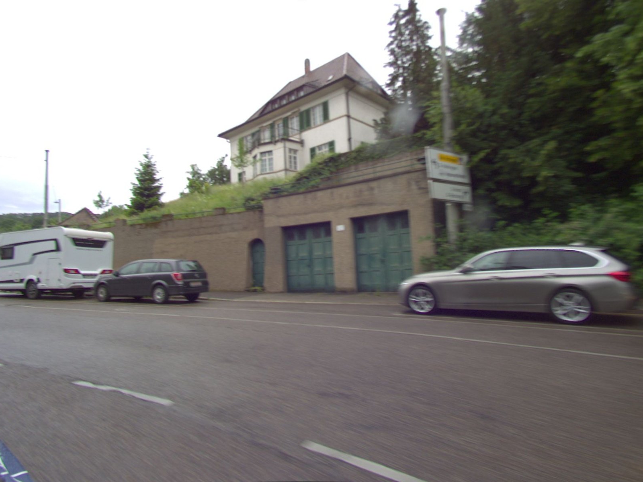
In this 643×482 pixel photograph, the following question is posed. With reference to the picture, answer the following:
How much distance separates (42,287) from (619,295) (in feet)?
57.7

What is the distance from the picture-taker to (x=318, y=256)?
638 inches

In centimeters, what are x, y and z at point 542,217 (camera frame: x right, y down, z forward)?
(774, -80, 1443)

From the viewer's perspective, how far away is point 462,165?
43.3 feet

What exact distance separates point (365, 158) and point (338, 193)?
861 cm

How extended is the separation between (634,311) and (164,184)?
2591cm

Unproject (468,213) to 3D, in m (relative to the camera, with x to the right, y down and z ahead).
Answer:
(4.93, -0.91, 13.75)

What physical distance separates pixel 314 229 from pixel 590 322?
416 inches

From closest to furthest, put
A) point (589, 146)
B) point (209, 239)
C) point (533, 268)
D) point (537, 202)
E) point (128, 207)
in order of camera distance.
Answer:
point (533, 268), point (589, 146), point (537, 202), point (209, 239), point (128, 207)

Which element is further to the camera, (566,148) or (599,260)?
(566,148)

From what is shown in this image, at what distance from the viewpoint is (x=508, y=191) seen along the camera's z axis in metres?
13.7

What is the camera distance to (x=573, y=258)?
300 inches

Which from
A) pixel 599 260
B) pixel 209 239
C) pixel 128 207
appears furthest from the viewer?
pixel 128 207

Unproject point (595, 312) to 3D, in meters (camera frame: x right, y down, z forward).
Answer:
(4.84, 1.23, 7.31)

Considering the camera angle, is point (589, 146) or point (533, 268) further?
point (589, 146)

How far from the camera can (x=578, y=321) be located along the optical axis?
24.0 ft

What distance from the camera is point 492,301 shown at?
817 centimetres

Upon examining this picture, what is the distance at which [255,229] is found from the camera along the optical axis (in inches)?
695

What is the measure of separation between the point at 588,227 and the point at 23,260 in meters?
19.3

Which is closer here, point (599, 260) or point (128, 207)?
point (599, 260)

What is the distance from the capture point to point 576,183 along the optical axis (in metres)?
12.0

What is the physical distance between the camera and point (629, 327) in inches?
268

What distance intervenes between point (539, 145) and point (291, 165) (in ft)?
65.4
